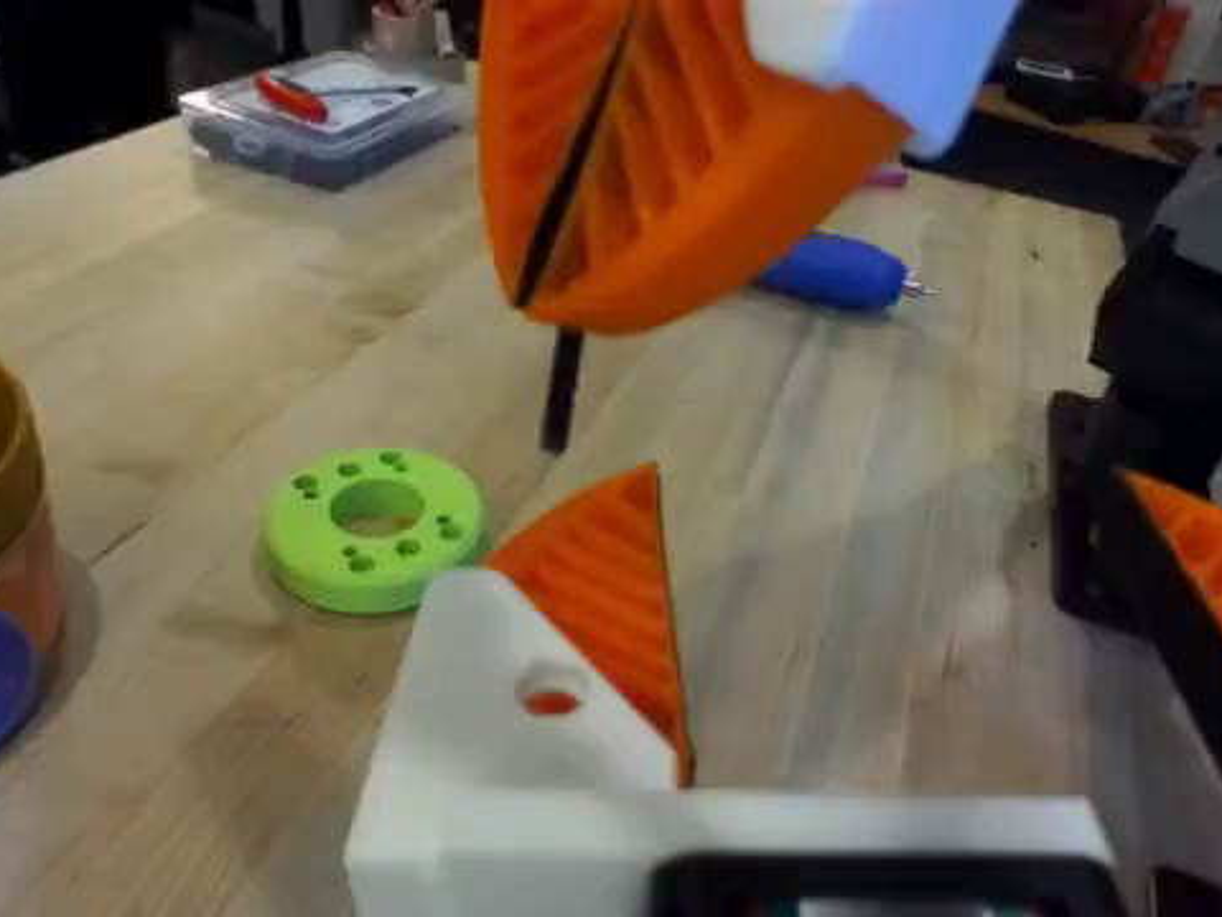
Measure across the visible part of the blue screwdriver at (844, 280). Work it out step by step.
Actual size ~ 4.6 cm
Endpoints: (838, 309), (855, 240)
Size in pixels = sqrt((855 - 838)**2 + (309 - 240)**2) = 71 px
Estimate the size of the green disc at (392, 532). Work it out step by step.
Actual size ~ 8.4 cm
Endpoints: (266, 532), (482, 532)
Size in pixels = 482 - 266 = 216 px
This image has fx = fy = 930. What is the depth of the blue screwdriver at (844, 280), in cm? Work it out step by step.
Depth = focal length * actual size / size in pixels = 930 * 4.6 / 71 = 60.3 cm
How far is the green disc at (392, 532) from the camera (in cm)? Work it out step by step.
Depth = focal length * actual size / size in pixels = 930 * 8.4 / 216 = 36.2 cm
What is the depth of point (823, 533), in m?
0.443
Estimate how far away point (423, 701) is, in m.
0.109
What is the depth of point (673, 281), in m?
0.128
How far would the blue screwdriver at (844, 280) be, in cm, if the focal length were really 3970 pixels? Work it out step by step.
Depth = focal length * actual size / size in pixels = 3970 * 4.6 / 71 = 257.2 cm
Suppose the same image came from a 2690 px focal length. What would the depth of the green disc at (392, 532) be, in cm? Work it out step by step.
Depth = focal length * actual size / size in pixels = 2690 * 8.4 / 216 = 104.6 cm
